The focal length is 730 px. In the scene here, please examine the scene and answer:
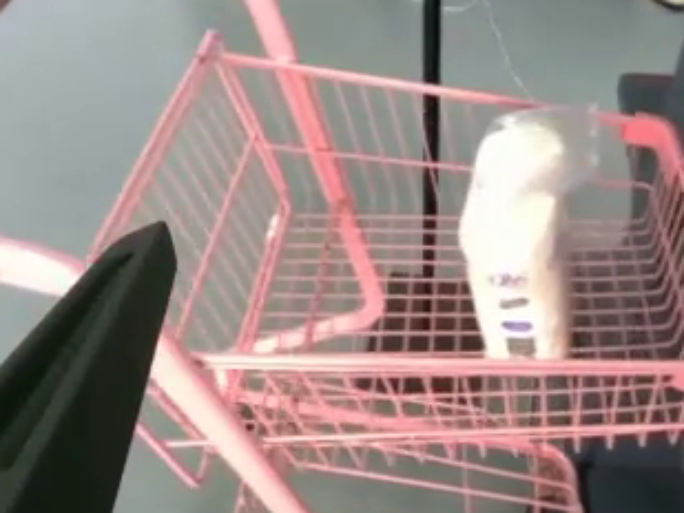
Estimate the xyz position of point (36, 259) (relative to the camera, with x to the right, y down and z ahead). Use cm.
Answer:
(-16.4, 0.2, 41.0)

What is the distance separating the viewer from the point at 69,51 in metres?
2.23

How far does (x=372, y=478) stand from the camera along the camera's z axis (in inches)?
45.32

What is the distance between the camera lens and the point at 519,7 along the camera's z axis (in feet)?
7.82

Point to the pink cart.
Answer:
[428, 91]

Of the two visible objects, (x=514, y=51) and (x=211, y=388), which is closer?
(x=211, y=388)

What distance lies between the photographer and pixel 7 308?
61.06 inches

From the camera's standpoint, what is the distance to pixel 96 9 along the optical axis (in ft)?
7.83

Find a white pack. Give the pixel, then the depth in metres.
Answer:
(521, 239), 0.529 metres

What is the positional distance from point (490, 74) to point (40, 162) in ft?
4.12

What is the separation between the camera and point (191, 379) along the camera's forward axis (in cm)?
47.2

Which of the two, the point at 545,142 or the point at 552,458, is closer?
the point at 545,142

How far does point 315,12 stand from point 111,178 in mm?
964

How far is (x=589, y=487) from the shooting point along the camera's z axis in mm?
1043

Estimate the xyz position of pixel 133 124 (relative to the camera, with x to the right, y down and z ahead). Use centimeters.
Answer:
(-54.0, -34.6, 198.2)

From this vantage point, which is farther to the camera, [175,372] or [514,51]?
[514,51]

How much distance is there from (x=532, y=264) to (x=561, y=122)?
0.443ft

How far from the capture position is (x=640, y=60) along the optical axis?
2159 mm

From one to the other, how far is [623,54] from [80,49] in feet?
5.37
